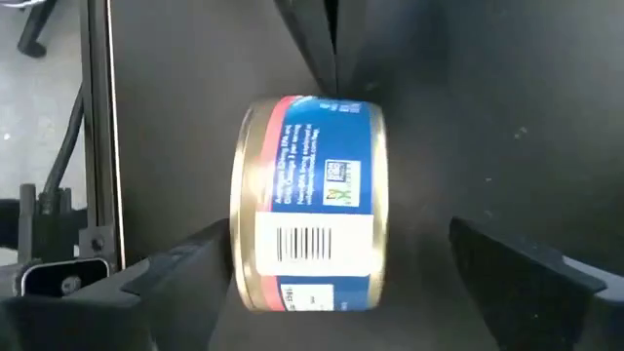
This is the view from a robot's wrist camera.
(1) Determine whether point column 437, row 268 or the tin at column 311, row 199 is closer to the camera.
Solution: tin at column 311, row 199
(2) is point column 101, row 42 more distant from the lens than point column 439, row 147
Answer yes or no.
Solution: Yes
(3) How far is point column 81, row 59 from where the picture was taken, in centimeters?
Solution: 21
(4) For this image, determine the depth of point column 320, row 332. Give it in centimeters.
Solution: 16
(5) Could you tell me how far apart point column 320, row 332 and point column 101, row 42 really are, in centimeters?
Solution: 23
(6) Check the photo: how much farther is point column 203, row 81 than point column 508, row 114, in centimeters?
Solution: 3
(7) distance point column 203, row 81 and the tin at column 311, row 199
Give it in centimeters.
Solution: 14
